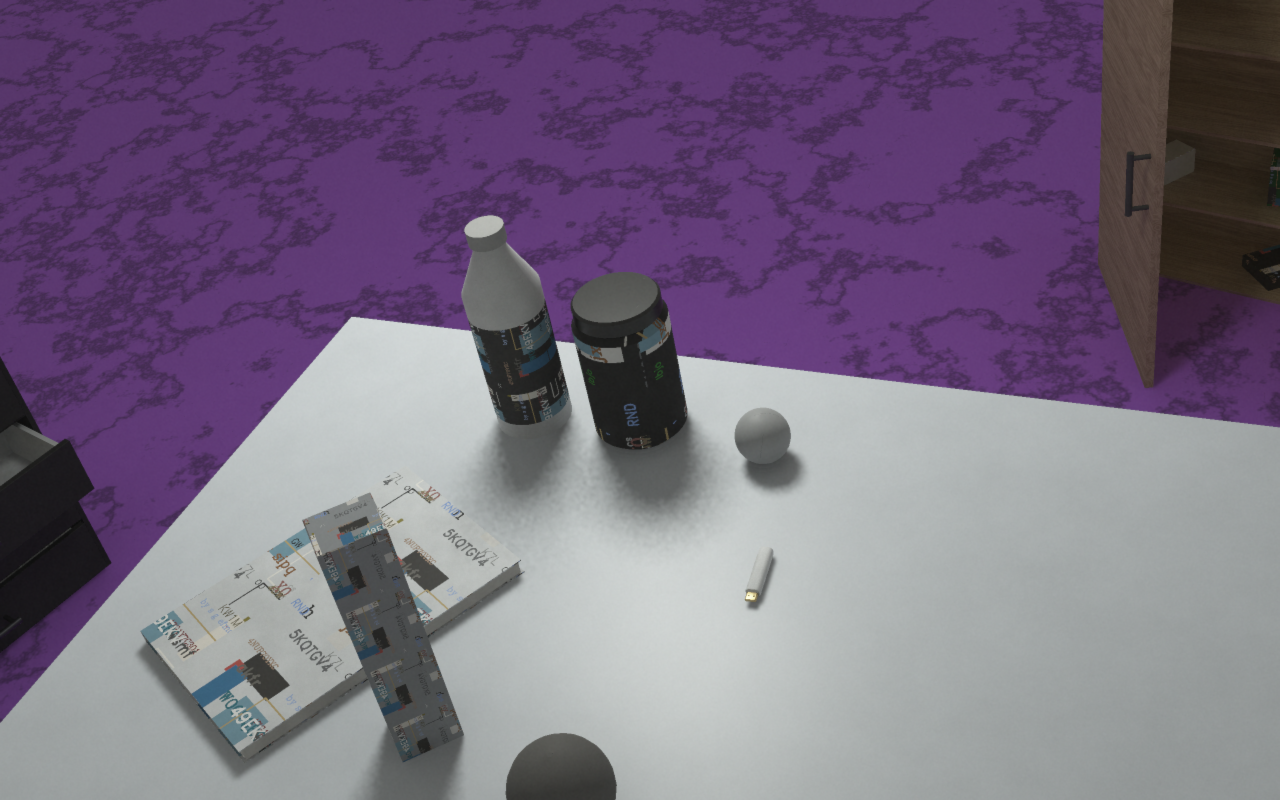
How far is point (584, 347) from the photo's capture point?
1149mm

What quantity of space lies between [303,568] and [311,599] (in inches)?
1.42

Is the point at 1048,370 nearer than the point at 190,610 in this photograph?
No

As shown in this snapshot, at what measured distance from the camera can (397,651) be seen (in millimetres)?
944

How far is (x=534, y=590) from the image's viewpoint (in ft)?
3.616

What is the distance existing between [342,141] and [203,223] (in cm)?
41.6

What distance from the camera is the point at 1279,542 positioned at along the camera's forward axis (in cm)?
101.9

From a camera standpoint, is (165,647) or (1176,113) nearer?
(165,647)

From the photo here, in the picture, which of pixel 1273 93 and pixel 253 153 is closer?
pixel 1273 93

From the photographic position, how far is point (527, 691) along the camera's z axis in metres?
1.028

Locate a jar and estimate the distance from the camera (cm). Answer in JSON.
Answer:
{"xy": [628, 360], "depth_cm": 114.2}

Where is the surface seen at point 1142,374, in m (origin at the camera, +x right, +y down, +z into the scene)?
(0.841, -0.043, 2.557)

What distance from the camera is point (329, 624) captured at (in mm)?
1092

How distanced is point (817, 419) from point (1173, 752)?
0.392 m

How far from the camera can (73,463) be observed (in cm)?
238.6

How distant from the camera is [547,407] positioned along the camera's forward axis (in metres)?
1.224

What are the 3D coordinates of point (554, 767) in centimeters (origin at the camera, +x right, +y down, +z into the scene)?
(-5.0, 21.5, 89.2)

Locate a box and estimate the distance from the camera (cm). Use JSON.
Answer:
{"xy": [384, 624], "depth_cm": 92.9}

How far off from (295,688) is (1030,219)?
225.8 centimetres
